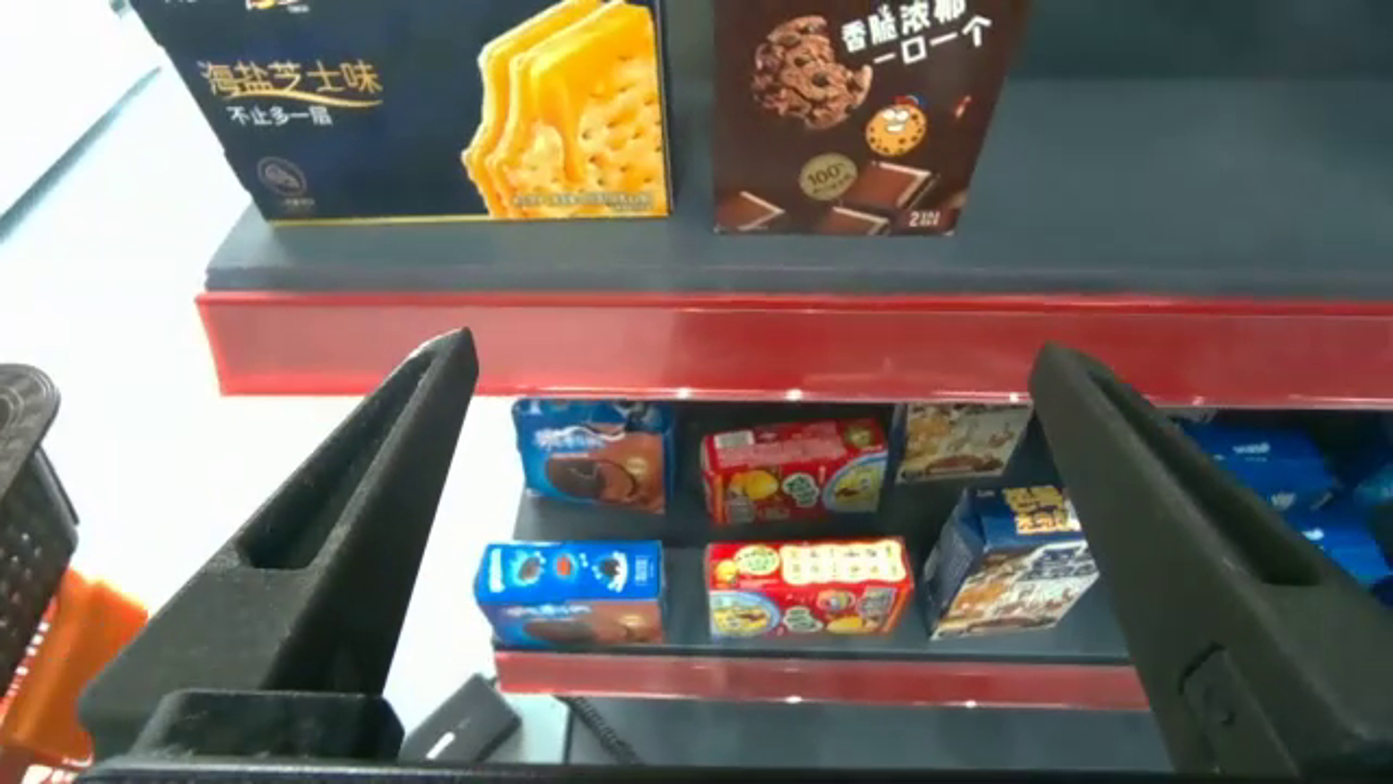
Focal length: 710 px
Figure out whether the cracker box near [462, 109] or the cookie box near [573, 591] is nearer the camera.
The cracker box
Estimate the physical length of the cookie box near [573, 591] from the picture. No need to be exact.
132 millimetres
